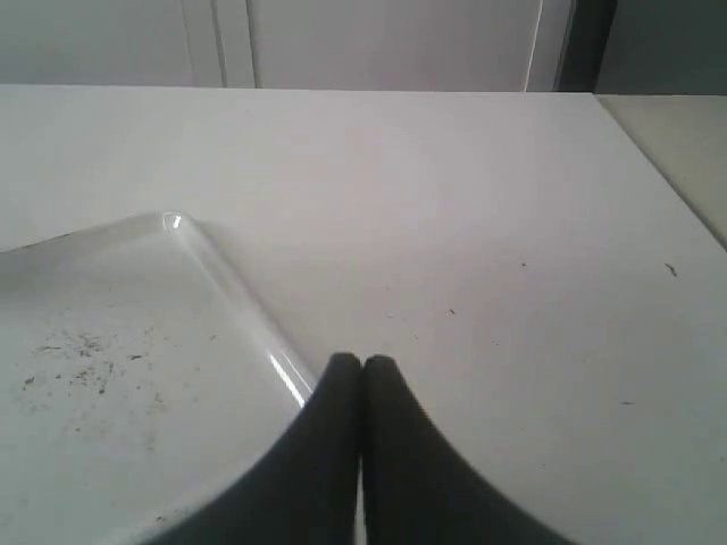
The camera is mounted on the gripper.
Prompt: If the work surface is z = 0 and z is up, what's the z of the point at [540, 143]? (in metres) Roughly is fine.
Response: Roughly 0.00 metres.

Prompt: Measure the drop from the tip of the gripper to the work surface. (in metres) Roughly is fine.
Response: Roughly 0.15 metres.

